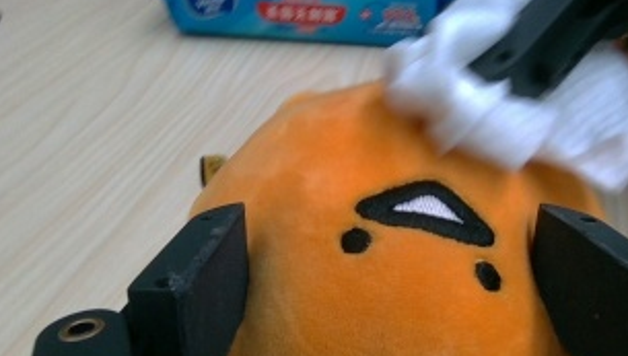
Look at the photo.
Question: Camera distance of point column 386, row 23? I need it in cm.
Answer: 32 cm or so.

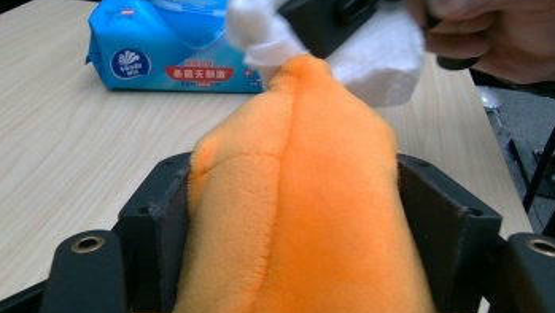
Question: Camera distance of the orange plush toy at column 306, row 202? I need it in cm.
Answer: 8 cm or so.

